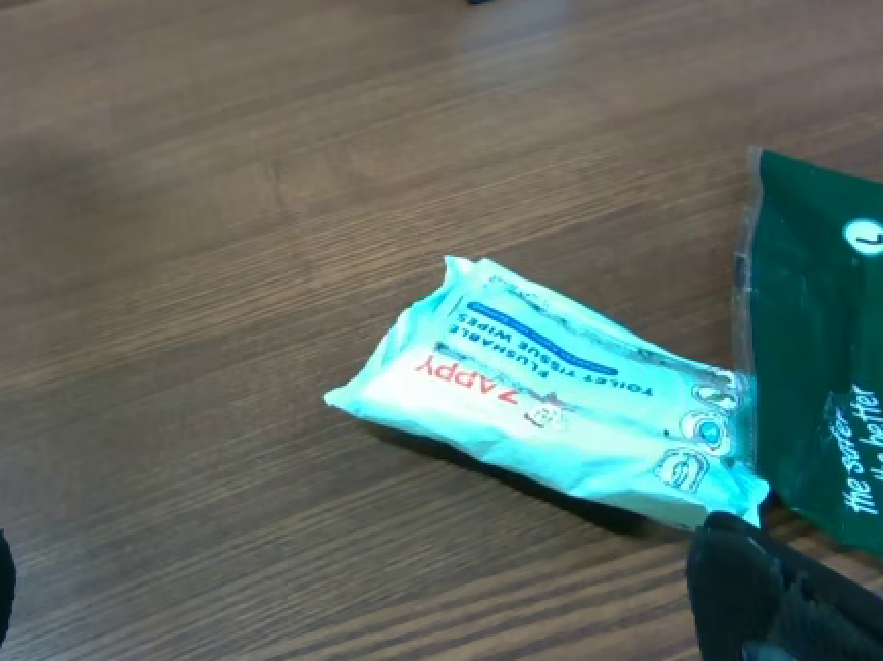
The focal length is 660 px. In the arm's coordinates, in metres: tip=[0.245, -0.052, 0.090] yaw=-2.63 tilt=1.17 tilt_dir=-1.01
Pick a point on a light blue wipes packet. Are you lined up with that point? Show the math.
Light blue wipes packet: at (504, 374)
Where the gripper would land, going straight down: below the picture
Offset right in the picture ≈ 0.037 m
Offset up in the picture ≈ 0.078 m
Picture right, in the arm's axes = (cos(yaw), sin(yaw)) = (cos(-2.63), sin(-2.63)) = (-0.872, -0.490)
Picture up, in the arm's axes = (-sin(yaw), cos(yaw)) = (0.490, -0.872)
Move = offset right × picture right + offset up × picture up = 0.037 × (-0.872, -0.490) + 0.078 × (0.490, -0.872) = (0.006, -0.086) m
Goal = tip + move = (0.245, -0.052) + (0.006, -0.086) = (0.251, -0.138) m
Length of the move = √(0.006² + (-0.086)²) = 0.086 m
Lined up (within 0.02 m)? 0.086 ≥ 0.02, so no
